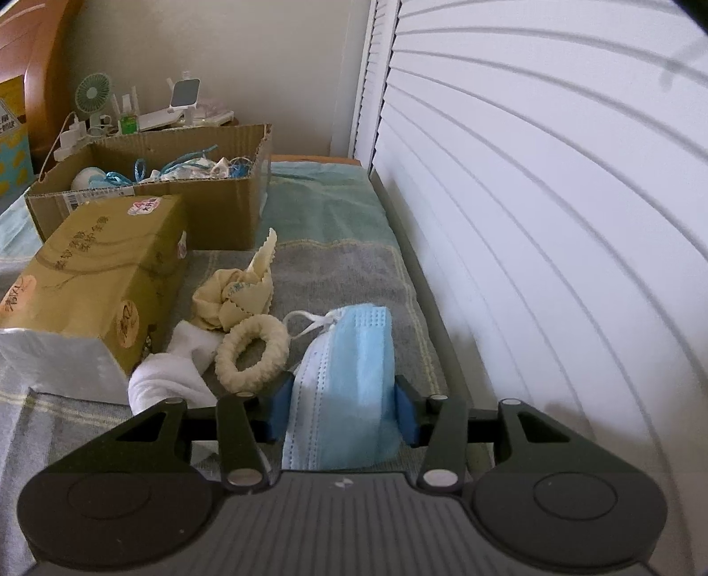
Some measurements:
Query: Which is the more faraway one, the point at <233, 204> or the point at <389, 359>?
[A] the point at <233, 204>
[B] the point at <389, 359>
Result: A
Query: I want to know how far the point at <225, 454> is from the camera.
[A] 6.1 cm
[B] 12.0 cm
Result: A
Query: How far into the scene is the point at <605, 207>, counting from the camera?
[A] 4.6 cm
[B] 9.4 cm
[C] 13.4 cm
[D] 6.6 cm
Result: B
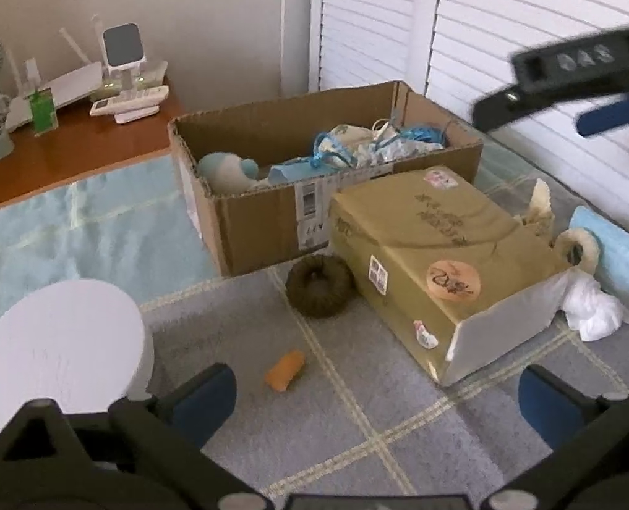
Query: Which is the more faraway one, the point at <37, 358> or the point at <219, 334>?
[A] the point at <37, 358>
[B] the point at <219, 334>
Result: B
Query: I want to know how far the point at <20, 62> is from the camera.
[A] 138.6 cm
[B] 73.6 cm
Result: B
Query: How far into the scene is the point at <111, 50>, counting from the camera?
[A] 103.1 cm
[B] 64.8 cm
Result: B
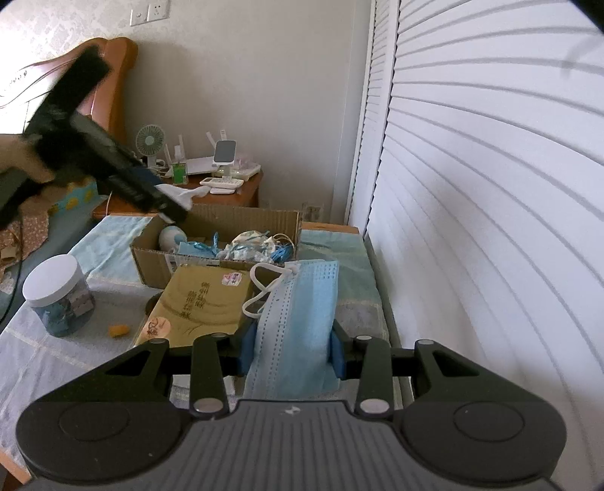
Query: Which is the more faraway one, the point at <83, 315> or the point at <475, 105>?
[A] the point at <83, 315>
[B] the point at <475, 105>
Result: A
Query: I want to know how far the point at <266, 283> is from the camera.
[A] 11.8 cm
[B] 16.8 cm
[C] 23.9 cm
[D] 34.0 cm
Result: D
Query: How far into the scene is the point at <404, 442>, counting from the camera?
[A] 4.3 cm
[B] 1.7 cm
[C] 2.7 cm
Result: A
